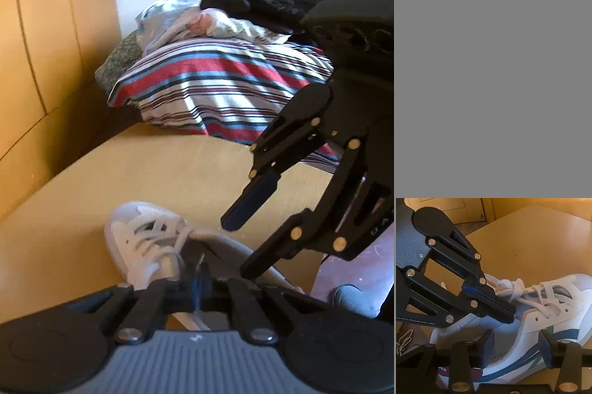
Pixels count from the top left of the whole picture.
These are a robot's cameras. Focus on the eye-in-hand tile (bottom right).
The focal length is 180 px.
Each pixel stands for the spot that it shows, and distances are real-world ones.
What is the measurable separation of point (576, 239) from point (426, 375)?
43.5 cm

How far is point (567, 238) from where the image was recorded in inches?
16.03

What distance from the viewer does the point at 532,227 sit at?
466mm

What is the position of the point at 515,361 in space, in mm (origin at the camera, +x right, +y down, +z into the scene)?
(18, 57, 152)

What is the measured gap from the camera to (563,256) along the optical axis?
1.201 feet

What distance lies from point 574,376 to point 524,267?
0.314 m

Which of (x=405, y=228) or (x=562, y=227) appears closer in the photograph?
(x=405, y=228)

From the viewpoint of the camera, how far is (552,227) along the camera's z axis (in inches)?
17.75

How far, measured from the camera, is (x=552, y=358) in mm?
97

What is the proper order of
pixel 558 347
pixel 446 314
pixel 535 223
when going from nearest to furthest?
pixel 558 347 < pixel 446 314 < pixel 535 223

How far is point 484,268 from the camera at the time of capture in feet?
1.276

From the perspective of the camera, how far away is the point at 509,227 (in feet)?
1.613

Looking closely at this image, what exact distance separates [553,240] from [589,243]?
0.089 metres

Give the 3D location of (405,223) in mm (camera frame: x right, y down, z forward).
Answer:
(-68, -54, 118)

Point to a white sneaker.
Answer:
[576,302]

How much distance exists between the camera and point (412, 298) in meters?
0.122

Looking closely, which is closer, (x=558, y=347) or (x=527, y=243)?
(x=558, y=347)

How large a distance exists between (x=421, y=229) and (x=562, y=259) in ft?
1.016
